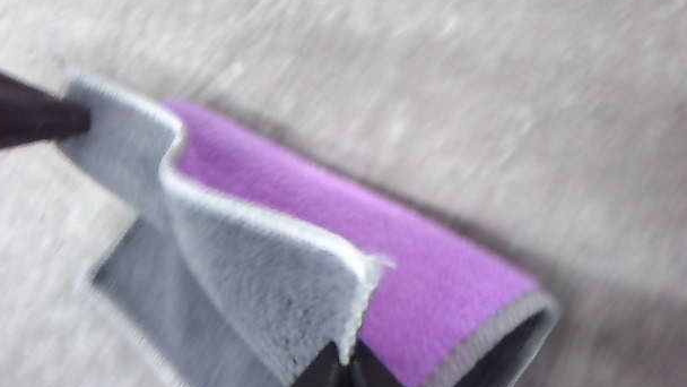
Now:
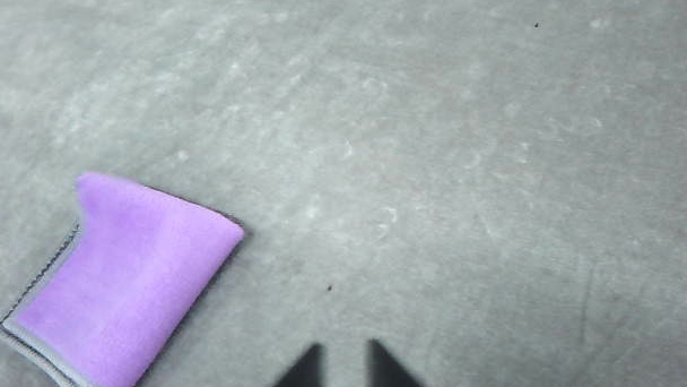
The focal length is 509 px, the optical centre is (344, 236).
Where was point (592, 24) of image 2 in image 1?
out of view
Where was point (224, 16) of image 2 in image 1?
out of view
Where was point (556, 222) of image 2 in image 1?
out of view
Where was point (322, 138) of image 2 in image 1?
[409, 11]
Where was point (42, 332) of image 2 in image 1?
[108, 305]
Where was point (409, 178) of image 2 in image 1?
[547, 53]
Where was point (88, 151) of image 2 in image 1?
[147, 79]
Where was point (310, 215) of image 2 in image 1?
[396, 137]
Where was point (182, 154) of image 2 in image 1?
[237, 67]
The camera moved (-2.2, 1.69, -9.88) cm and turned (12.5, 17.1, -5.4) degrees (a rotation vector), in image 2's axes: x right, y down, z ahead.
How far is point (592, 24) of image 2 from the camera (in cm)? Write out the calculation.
Match in image 1: out of view, so can't triangulate
Estimated depth ≈ 35.2 cm
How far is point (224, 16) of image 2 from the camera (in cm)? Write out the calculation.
Match in image 1: out of view, so can't triangulate
Estimated depth ≈ 47.5 cm
